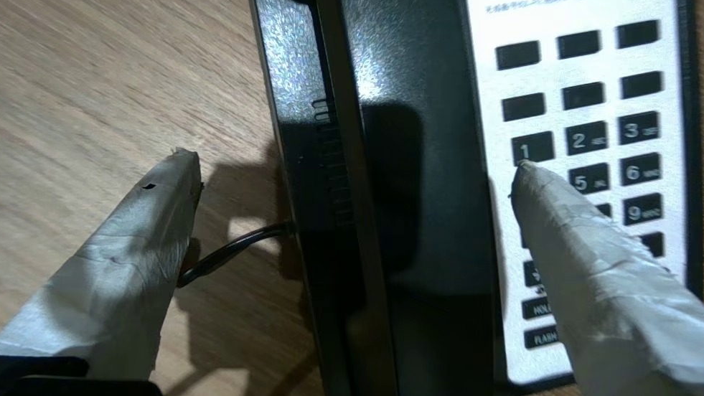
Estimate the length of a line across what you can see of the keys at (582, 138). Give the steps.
Actual size ≈ 1.4 cm
Edges: (567, 142), (606, 134)
Size in pixels = √((606 - 567)² + (142 - 134)²) = 40 px
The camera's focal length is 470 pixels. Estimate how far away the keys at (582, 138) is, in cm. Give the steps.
Distance = focal length · actual size / size in pixels = 470 · 1.4 / 40 = 16.4 cm
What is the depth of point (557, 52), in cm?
15.3
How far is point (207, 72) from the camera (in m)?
0.195
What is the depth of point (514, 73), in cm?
15.2
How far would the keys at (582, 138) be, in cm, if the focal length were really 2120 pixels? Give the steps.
Distance = focal length · actual size / size in pixels = 2120 · 1.4 / 40 = 74.2 cm
